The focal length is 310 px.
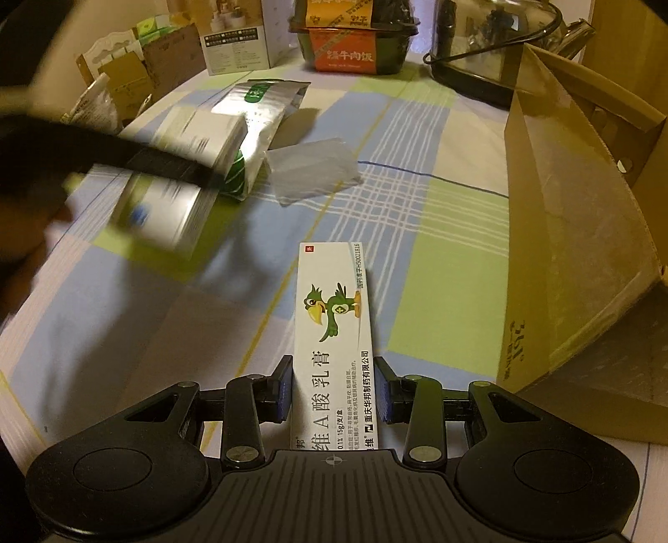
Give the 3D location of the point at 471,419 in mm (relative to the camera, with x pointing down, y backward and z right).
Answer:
(38, -79, 40)

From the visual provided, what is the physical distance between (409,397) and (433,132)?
12.35 inches

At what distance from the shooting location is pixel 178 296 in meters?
0.204

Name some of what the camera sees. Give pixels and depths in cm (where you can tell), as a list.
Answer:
- clear plastic packet [313, 169]
- open cardboard container [576, 234]: 9.8 cm
- narrow white cream box [334, 334]: 14.1 cm

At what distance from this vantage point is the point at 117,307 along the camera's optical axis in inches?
7.94

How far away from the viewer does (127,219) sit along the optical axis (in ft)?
0.590

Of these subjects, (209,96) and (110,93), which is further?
(110,93)

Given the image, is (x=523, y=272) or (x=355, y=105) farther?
(x=355, y=105)

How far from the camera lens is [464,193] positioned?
250 mm

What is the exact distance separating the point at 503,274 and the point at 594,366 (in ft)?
0.425

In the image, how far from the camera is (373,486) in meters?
0.049

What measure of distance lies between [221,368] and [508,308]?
0.604ft

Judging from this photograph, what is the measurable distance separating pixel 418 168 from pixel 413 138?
56mm

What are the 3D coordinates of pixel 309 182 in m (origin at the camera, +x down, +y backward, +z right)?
(-0.094, -0.262, -0.021)

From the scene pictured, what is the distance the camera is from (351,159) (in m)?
0.273

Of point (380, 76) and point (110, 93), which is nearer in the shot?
point (380, 76)

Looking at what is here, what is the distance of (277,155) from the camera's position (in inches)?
10.20

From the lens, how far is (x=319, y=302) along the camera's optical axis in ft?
0.495
